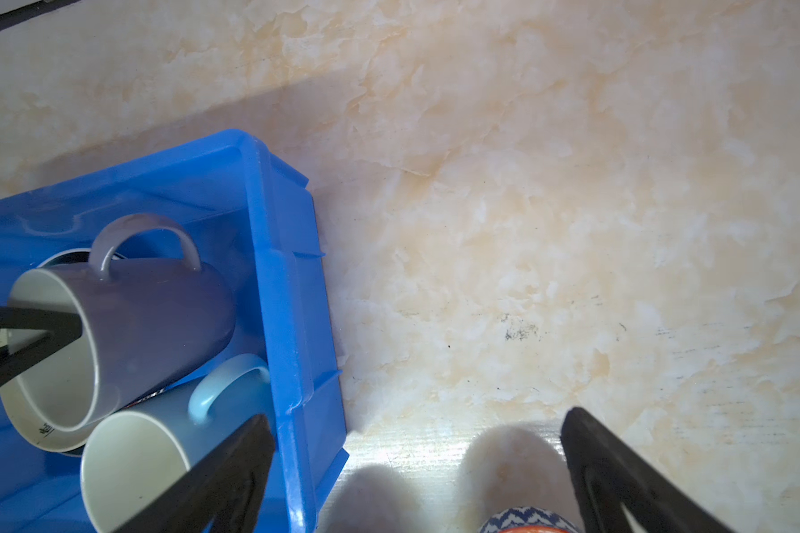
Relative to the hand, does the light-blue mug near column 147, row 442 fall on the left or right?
Pretty sure it's left.
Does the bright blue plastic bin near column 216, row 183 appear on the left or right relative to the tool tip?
Left for the bright blue plastic bin near column 216, row 183.
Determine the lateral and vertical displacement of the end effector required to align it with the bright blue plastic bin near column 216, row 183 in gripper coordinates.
Move the gripper 15.2 centimetres to the left and 3.0 centimetres up.
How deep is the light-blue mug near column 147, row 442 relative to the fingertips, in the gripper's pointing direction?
I'd say 7.0 centimetres.
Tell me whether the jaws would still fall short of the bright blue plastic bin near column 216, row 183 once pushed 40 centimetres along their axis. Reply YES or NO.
NO
